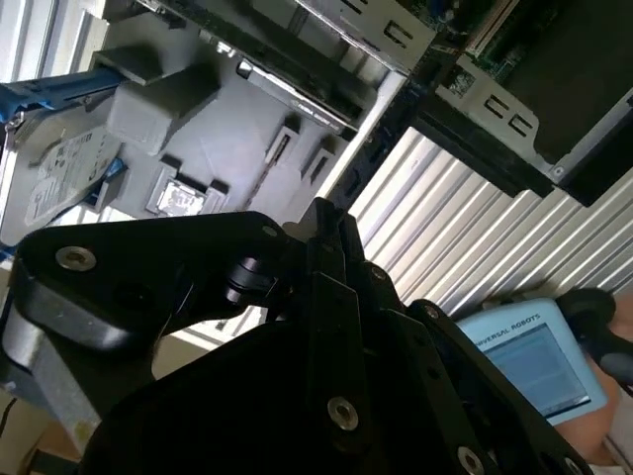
Measured in 3D, the distance from pixel (523,174) to pixel (464,292) is 10 inches.
Seen from the camera, pixel (609,77) lies at a depth of 8 inches.
Pixel (570,370) is more remote from the camera than pixel (523,174) by 10 inches.
Relative to the camera, pixel (170,285) sits at a depth of 3 inches.
